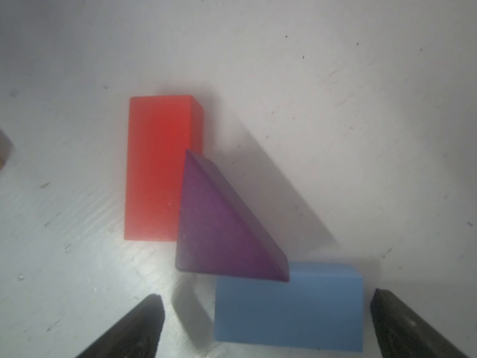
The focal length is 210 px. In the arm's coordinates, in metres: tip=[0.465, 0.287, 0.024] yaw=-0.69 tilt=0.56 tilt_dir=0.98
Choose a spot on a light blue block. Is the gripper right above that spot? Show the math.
Light blue block: pixel (304, 313)
Where the gripper would land: (253, 297)
Offset right in the image ≈ 0.020 m
Offset up in the image ≈ 0.001 m
Image right, in the arm's axes = (cos(yaw), sin(yaw)) = (cos(-0.69), sin(-0.69)) = (0.771, -0.637)
Image up, in the arm's axes = (-sin(yaw), cos(yaw)) = (0.637, 0.771)
Move = offset right × image right + offset up × image up = 0.020 × (0.771, -0.637) + 0.001 × (0.637, 0.771) = (0.016, -0.012) m
Target = tip + move = (0.465, 0.287) + (0.016, -0.012) = (0.481, 0.275) m
Distance to move = √(0.016² + (-0.012)²) = 0.02000 m
Lined up (within 0.02 m)? 0.02000 ≥ 0.02, so no
